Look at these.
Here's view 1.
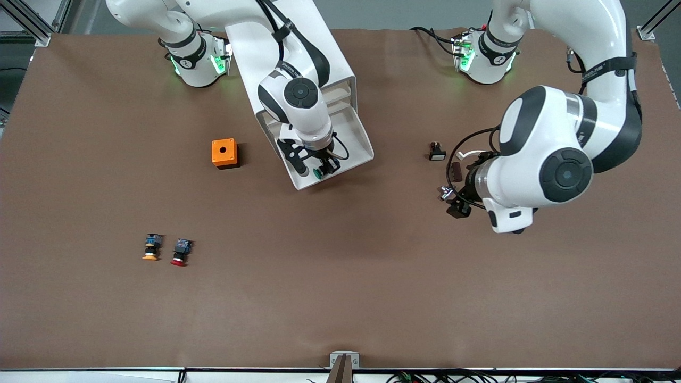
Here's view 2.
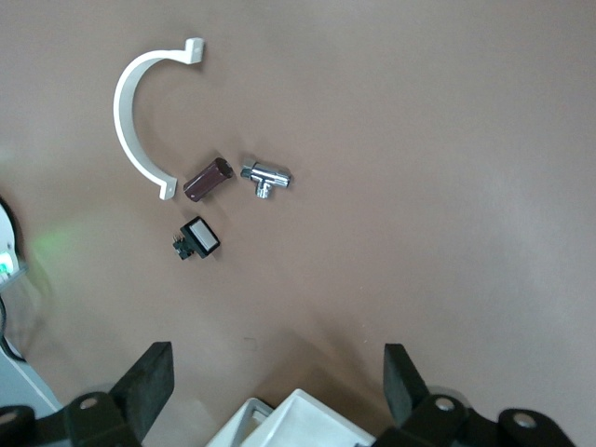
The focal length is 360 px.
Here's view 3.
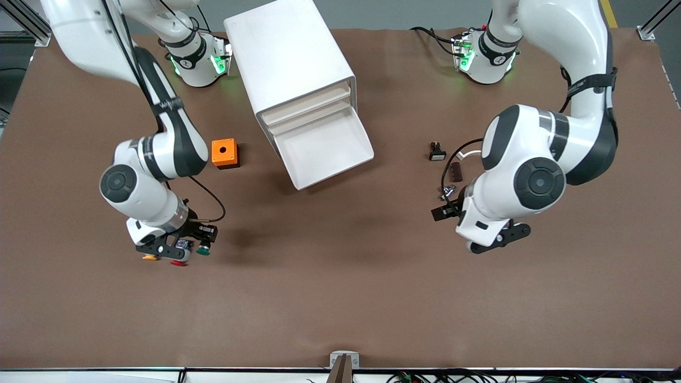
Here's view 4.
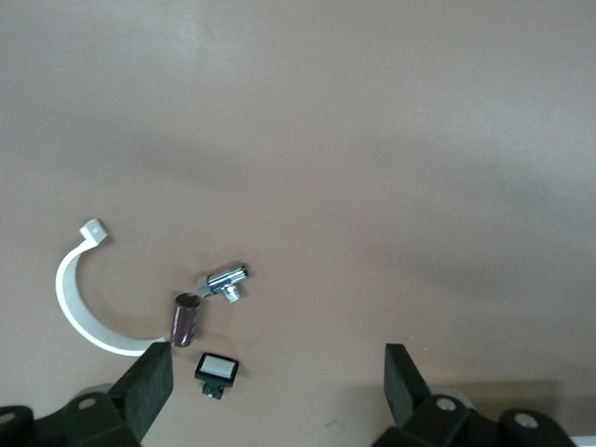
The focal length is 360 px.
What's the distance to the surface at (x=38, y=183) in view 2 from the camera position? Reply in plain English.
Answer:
The camera is separated from the surface at (x=38, y=183) in view 2 by 21.5 inches.
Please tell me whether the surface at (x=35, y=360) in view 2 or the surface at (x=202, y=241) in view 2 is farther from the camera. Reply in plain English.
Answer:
Of the surface at (x=35, y=360) in view 2 and the surface at (x=202, y=241) in view 2, the more remote from the camera is the surface at (x=35, y=360) in view 2.
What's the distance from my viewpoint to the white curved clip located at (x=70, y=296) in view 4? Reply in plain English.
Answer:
The range from the camera to the white curved clip located at (x=70, y=296) in view 4 is 17.6 inches.
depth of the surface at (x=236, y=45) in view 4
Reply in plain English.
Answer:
Along the camera's viewing axis, the surface at (x=236, y=45) in view 4 is 13.6 inches out.
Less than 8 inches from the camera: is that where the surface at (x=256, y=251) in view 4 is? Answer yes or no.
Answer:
no
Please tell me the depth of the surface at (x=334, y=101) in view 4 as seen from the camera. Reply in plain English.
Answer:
The surface at (x=334, y=101) in view 4 lies at roughly 14.1 inches from the camera.
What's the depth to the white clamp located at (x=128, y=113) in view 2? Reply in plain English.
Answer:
The white clamp located at (x=128, y=113) in view 2 has a depth from the camera of 18.0 inches.
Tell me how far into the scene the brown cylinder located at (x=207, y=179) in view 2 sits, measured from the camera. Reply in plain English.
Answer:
Judging by eye, the brown cylinder located at (x=207, y=179) in view 2 is 17.4 inches from the camera.
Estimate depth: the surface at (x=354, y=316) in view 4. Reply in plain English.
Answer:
Looking through the camera, the surface at (x=354, y=316) in view 4 is about 17.4 inches away.
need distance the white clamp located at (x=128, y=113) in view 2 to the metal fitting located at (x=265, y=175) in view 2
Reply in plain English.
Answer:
The estimated distance from the metal fitting located at (x=265, y=175) in view 2 to the white clamp located at (x=128, y=113) in view 2 is 7.9 inches.
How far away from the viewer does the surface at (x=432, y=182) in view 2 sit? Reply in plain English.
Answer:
The surface at (x=432, y=182) in view 2 has a depth from the camera of 15.7 inches.
